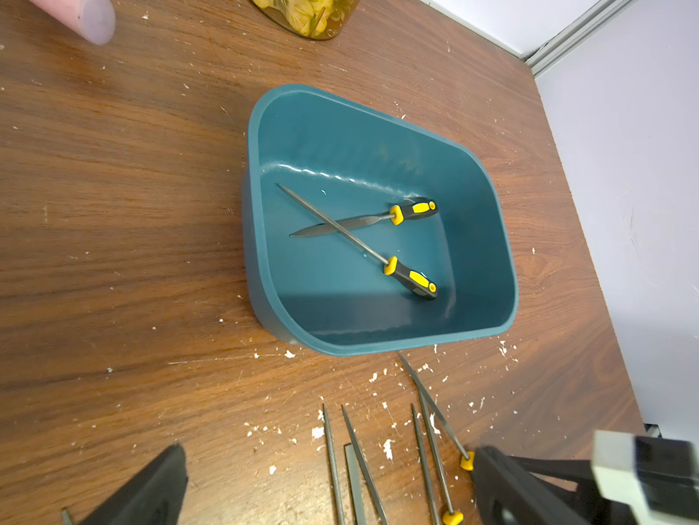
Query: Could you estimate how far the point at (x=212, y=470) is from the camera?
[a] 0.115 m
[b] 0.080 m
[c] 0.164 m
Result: [c]
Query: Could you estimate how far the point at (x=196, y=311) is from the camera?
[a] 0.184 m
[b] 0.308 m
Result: [a]
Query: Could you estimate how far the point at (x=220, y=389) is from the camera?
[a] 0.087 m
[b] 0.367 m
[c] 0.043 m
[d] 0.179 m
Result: [d]
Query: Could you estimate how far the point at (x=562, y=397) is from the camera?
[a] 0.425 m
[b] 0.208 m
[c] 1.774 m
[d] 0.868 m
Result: [a]
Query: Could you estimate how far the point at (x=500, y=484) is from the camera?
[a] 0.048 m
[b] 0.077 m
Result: [b]
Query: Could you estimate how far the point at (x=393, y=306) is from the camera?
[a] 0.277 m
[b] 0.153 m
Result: [a]
